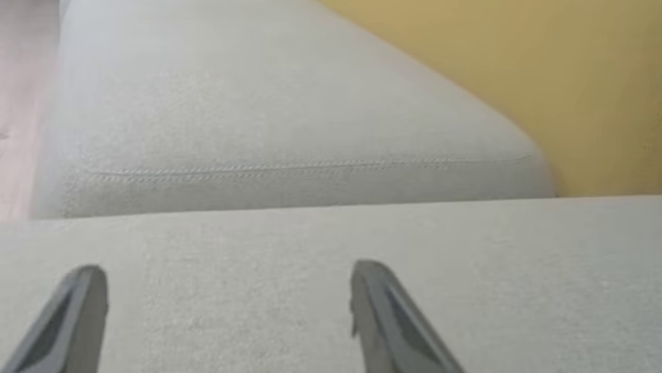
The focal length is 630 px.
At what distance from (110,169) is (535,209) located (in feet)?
1.210

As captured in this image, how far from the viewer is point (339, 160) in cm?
64.1

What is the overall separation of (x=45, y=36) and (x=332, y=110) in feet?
6.591

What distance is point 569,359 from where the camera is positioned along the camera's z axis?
0.321 meters

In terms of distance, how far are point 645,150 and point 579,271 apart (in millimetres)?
370

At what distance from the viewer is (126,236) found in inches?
15.54

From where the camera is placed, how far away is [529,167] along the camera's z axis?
732 mm

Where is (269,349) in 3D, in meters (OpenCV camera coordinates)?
(-0.030, 0.079, 0.299)

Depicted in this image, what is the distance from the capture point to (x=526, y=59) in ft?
2.772

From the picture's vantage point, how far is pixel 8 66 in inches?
76.05

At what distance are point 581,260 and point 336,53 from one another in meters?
0.553

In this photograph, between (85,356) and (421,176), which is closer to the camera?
(85,356)

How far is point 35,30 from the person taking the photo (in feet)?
7.794

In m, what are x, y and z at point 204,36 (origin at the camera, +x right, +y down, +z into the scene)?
(-0.186, -0.220, 0.915)

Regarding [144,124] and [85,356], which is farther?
[144,124]

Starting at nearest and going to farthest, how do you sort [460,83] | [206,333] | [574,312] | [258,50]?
[206,333] < [574,312] < [258,50] < [460,83]

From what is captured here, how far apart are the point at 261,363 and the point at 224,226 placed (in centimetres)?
14.9

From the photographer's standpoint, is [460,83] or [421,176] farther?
[460,83]

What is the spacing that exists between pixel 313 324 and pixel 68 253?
16.3cm

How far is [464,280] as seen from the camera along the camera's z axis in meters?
0.378

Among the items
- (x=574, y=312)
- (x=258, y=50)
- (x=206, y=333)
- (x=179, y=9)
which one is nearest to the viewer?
(x=206, y=333)

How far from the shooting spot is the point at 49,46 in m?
2.182

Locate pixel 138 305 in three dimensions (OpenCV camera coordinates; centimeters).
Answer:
(-10.2, 6.3, 32.0)
